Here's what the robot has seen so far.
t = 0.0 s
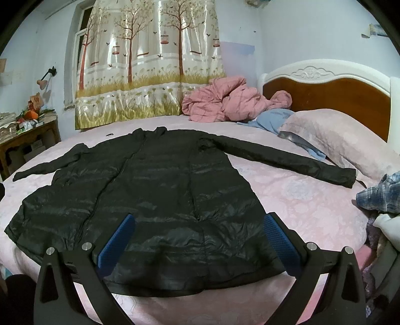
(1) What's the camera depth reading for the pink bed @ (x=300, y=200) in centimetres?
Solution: 23.7 cm
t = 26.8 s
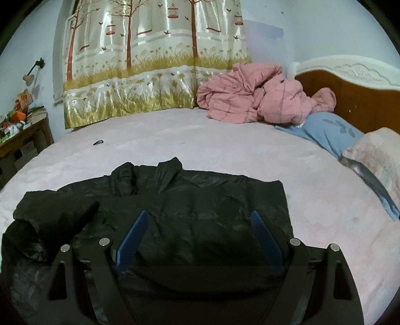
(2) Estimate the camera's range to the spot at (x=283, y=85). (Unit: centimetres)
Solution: 60.0 cm
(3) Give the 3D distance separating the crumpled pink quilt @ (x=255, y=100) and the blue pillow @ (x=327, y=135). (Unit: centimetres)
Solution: 42.5 cm
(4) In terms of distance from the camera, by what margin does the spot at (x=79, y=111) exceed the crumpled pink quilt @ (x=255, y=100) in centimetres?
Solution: 14.1 cm
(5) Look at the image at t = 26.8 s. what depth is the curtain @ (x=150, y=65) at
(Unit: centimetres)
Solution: 87.7 cm
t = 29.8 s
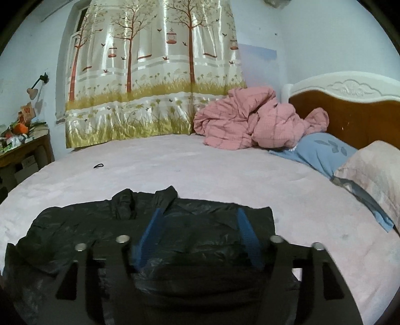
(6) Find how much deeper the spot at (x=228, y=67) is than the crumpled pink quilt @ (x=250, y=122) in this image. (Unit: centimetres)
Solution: 21.1 cm
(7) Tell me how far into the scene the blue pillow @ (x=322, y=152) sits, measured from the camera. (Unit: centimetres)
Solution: 48.7 cm
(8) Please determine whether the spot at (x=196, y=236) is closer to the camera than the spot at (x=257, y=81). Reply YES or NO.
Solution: YES
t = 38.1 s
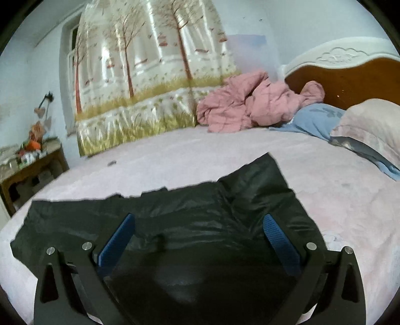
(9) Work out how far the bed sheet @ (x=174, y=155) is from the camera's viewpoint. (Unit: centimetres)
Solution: 61.7 cm
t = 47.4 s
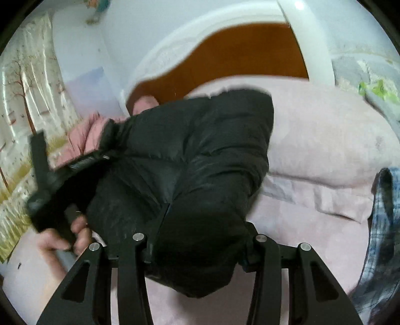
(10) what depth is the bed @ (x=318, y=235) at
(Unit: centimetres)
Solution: 12.1 cm
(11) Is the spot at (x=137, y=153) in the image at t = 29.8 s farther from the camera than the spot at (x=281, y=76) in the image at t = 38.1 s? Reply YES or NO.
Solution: NO
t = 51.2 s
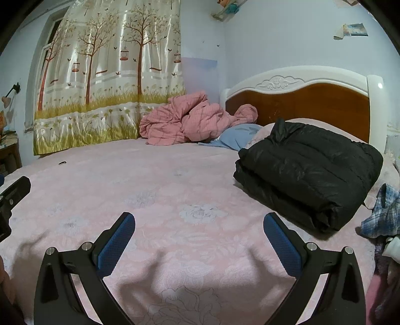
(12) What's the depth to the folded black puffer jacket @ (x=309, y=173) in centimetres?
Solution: 18.6 cm
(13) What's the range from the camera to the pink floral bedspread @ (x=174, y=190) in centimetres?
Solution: 36.7 cm
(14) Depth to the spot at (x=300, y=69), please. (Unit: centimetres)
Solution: 64.3 cm
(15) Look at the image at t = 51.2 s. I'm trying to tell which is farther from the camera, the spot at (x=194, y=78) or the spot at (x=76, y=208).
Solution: the spot at (x=194, y=78)
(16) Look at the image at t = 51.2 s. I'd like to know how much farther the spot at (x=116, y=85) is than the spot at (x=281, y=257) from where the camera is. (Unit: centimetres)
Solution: 93.5 cm
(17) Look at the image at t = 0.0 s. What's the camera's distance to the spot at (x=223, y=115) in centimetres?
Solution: 106.8 cm
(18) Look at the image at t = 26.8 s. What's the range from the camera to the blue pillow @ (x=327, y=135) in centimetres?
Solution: 44.5 cm
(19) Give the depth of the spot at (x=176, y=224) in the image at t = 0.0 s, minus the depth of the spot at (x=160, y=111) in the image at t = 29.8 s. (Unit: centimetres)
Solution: -88.0 cm
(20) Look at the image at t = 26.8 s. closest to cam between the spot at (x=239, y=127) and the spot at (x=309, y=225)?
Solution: the spot at (x=309, y=225)
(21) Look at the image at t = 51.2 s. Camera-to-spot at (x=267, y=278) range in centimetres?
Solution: 12.3 cm
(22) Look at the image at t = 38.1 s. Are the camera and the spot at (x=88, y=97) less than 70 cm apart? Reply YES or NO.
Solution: NO
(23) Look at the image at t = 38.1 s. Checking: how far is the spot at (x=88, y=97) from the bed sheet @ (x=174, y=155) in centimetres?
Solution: 108.4 cm
